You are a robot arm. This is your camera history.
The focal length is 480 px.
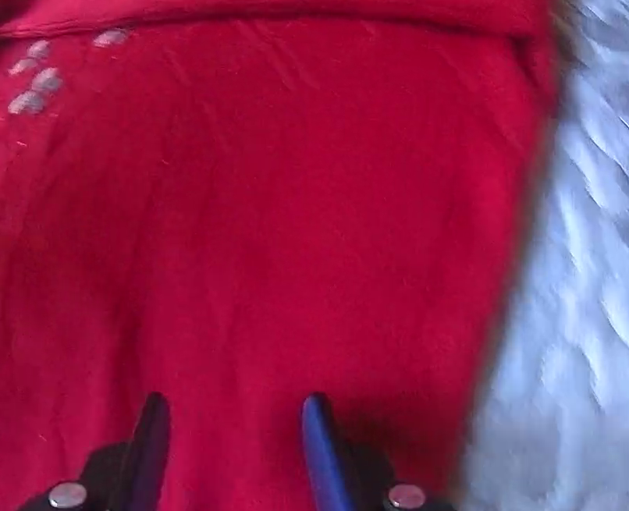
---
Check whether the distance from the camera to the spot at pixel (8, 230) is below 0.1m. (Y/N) N
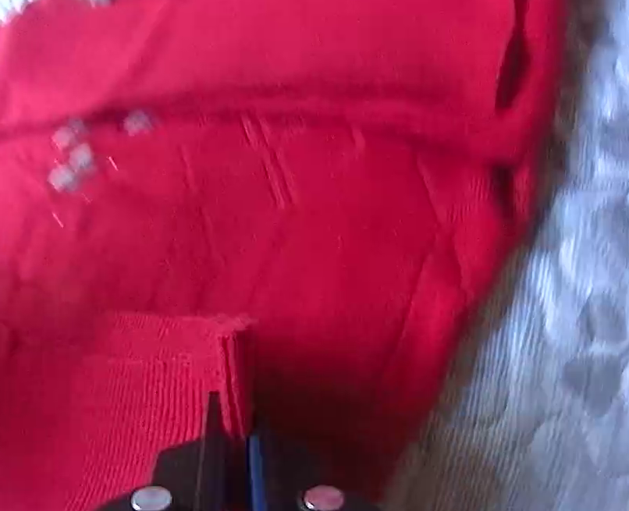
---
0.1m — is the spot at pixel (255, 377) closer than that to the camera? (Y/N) N
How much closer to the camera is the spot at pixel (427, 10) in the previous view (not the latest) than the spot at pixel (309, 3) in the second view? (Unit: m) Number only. 0.064
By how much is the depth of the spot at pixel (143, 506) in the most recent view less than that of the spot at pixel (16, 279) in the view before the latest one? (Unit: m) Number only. 0.101
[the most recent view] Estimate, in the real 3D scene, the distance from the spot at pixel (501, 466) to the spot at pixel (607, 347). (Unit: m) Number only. 0.053
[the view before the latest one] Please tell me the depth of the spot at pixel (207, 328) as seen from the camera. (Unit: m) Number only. 0.152
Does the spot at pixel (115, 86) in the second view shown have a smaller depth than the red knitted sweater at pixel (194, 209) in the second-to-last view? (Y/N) N
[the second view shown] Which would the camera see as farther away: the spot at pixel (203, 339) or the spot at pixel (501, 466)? spot at pixel (203, 339)
